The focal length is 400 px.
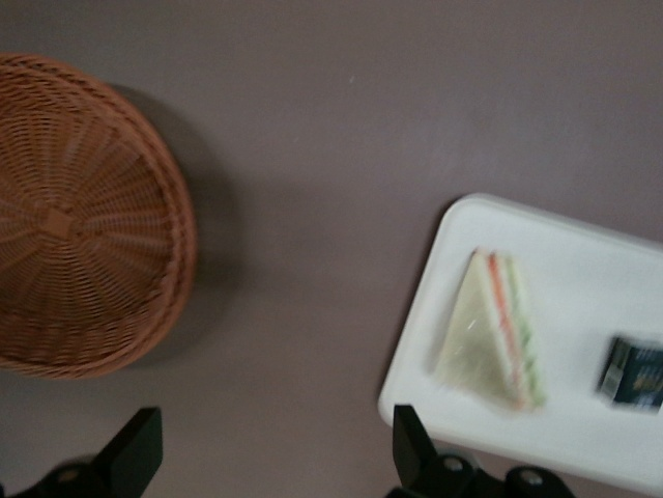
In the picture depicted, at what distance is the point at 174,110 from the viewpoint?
1.256 ft

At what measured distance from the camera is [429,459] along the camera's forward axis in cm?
10.9

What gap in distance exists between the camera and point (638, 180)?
387mm

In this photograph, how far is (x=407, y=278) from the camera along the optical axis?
414mm

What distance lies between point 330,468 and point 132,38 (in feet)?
1.62

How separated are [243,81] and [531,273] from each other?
0.34 m

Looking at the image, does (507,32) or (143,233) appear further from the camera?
(143,233)

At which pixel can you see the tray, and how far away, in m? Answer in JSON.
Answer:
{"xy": [580, 270], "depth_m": 0.406}

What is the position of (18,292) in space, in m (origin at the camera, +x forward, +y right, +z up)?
(0.414, -0.328, -0.039)

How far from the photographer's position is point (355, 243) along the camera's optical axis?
0.41m

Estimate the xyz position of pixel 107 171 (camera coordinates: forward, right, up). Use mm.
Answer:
(383, -218, 79)

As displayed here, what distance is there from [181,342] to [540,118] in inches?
16.81

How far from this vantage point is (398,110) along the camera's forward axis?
1.242 ft

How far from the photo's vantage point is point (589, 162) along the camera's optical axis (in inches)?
15.12

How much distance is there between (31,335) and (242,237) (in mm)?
239

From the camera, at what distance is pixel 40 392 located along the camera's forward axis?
450mm

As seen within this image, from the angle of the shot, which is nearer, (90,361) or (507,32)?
(507,32)

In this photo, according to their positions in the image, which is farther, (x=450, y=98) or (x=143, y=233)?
(x=143, y=233)
